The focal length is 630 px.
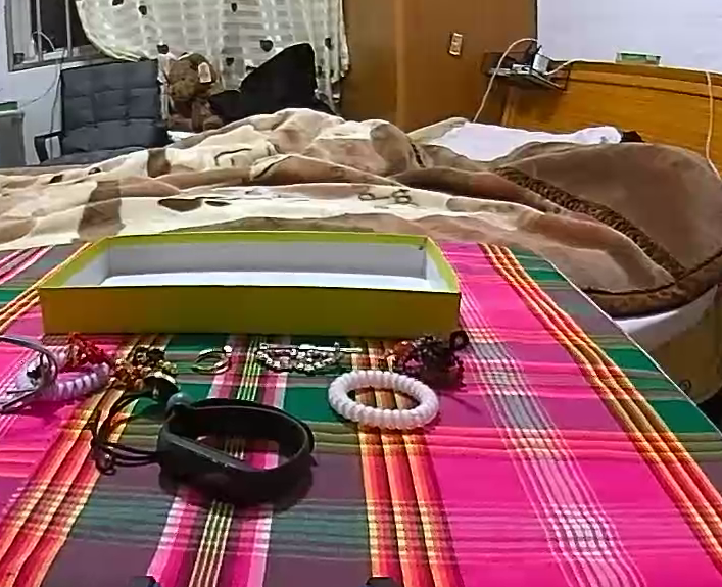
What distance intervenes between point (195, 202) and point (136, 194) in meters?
0.191

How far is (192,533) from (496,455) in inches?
5.61

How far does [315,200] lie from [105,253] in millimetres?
709

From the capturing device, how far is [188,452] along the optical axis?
236 mm

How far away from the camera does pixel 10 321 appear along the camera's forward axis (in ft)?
1.365

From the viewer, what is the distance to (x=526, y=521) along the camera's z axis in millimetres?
232

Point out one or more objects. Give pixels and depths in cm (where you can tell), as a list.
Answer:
- black wristband (238, 446)
- yellow tray (249, 309): 39.3 cm
- white coil bracelet (383, 399)

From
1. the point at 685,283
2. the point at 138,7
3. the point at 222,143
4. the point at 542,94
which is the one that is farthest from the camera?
the point at 138,7

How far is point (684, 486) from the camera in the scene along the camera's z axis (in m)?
0.262

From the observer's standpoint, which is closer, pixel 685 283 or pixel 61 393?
pixel 61 393

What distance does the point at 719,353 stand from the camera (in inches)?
35.04

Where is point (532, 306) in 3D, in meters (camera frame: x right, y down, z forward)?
(0.136, 0.006, 0.487)

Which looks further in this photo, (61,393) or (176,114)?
(176,114)

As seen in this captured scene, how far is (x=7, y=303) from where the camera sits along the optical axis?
45.2 centimetres

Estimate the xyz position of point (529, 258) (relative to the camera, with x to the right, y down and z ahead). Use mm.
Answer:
(172, -40, 628)

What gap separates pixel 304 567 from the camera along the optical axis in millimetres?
199

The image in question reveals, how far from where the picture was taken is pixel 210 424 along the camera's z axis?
0.271 meters

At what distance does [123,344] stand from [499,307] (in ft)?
0.903
